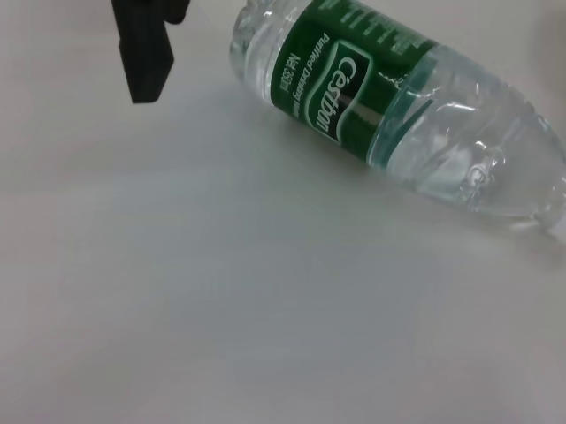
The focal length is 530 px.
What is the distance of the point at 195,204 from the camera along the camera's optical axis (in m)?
0.252

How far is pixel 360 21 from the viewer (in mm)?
224

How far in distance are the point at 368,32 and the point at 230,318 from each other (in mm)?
132

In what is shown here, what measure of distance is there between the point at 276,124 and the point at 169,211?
0.235 ft

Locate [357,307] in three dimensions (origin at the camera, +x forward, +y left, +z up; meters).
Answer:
(0.230, -0.030, -0.041)

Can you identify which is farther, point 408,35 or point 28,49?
point 28,49

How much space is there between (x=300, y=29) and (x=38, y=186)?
5.59 inches

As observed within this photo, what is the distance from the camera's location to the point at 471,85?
0.216m

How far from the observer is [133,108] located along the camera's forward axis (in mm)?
279

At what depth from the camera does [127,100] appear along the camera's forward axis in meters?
0.282

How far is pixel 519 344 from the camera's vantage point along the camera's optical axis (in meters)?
0.225

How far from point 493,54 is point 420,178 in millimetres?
126

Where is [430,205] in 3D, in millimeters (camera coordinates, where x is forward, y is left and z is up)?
(256, -67, 4)

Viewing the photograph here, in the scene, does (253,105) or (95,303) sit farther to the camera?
(253,105)

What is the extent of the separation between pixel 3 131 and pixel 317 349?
0.619ft

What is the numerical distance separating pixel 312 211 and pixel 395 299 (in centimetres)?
5.5

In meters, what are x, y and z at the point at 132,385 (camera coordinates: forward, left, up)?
(0.212, 0.062, -0.068)

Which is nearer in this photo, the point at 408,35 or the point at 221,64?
the point at 408,35

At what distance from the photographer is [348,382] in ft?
0.706

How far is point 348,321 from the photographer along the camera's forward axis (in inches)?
8.95

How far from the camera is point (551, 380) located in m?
0.218
